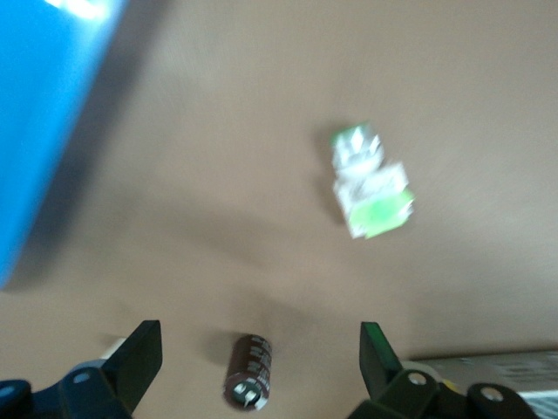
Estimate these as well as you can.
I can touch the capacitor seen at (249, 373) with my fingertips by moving 1 cm left, 4 cm down and 5 cm forward.
